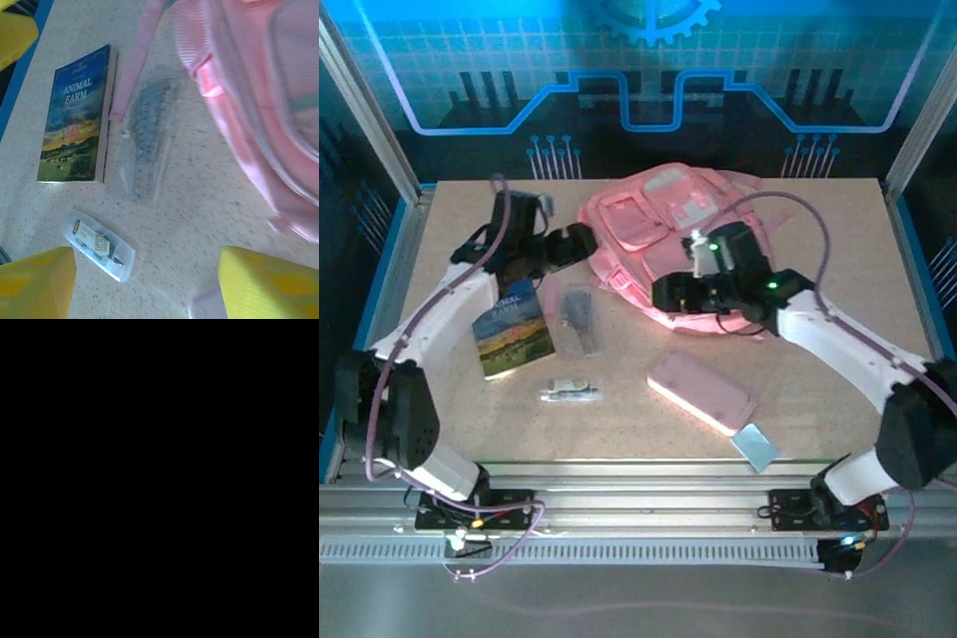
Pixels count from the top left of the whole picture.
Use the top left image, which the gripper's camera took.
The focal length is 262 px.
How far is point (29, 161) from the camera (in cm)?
49.8
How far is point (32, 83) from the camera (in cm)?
55.2
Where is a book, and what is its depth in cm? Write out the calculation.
Position in the image: (76, 117)
Opposite edges: (70, 181), (84, 56)
Size in pixels = √((84 − 70)² + (181 − 56)²) = 126 px
Real size ≈ 20.7 cm
Distance from the camera = focal length × real size ÷ size in pixels = 262 × 20.7 ÷ 126 = 43.0 cm
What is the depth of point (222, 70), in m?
0.218
